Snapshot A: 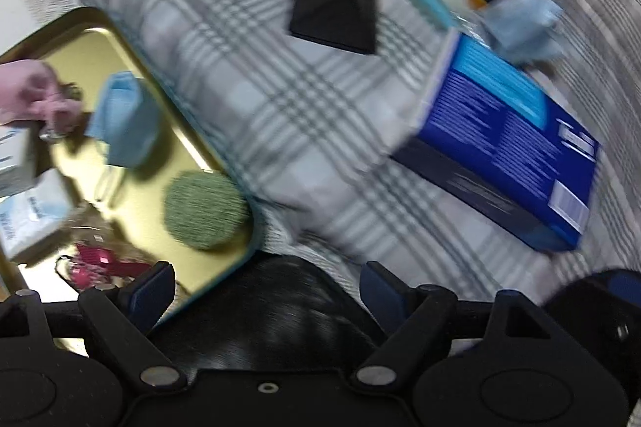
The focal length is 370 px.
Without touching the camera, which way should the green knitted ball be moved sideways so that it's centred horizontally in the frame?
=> right
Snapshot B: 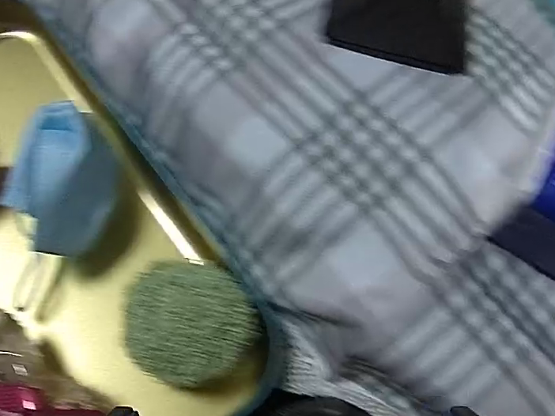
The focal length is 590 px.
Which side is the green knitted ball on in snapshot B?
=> left
